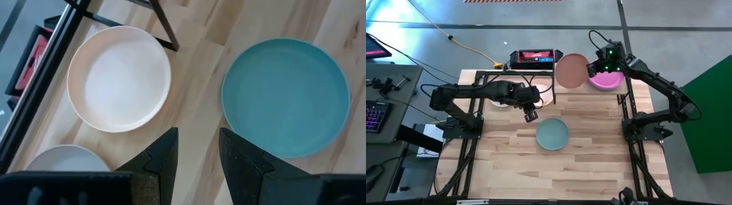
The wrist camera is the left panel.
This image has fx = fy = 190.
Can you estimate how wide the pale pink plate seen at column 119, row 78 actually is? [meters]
That'd be about 0.187 m.
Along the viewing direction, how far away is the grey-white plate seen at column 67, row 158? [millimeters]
I'd say 329 mm.
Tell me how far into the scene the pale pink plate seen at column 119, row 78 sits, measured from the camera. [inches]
13.2 in from the camera.
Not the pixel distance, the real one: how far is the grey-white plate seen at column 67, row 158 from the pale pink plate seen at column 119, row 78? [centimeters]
approx 17.0 cm
